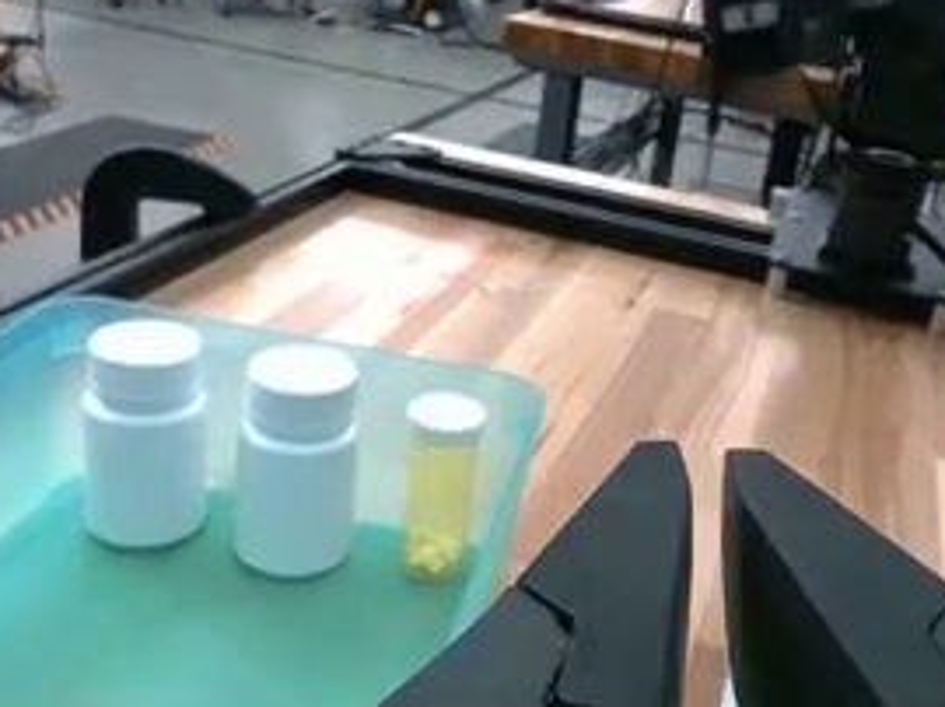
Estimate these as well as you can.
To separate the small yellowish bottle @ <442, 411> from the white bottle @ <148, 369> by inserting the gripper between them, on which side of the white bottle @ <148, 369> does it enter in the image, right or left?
Right

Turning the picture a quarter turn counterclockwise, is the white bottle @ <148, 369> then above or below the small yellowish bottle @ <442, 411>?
Below

